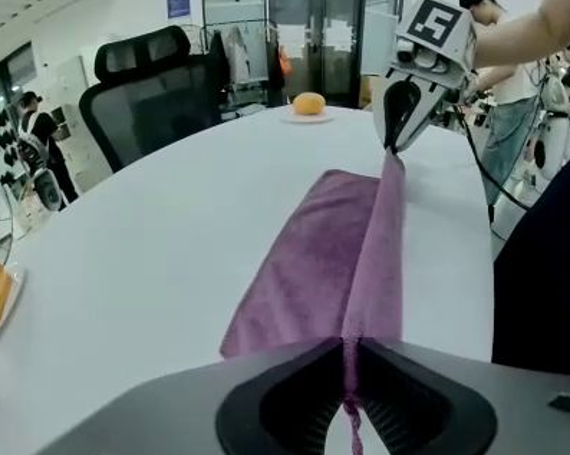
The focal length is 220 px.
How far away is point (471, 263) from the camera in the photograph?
16.2cm

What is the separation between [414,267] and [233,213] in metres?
0.216

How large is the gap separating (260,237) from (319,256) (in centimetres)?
6.9

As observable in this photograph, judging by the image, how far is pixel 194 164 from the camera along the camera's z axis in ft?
1.374

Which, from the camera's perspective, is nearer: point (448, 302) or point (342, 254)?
point (448, 302)

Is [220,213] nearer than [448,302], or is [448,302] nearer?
[448,302]

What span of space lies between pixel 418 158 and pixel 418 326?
0.335 metres

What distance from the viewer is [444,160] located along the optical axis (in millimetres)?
337

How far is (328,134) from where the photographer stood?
18.41 inches

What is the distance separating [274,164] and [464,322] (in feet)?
1.130

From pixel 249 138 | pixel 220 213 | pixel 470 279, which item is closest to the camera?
pixel 470 279

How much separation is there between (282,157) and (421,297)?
1.066ft

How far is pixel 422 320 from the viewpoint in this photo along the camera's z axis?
0.137 meters

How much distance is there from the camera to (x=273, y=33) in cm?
276.5

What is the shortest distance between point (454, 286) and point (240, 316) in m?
0.186

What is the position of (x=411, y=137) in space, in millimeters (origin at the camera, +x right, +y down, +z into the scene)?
(147, -113, 220)

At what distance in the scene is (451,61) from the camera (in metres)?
0.160

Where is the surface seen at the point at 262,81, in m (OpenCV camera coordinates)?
(-0.485, -2.363, 3.245)

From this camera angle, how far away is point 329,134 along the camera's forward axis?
1.533ft

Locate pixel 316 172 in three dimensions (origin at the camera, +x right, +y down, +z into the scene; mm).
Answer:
(46, -85, 329)

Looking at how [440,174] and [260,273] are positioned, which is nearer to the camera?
[260,273]

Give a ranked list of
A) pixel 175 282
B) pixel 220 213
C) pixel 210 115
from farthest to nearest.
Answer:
pixel 210 115
pixel 220 213
pixel 175 282

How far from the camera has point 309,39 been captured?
295.7cm
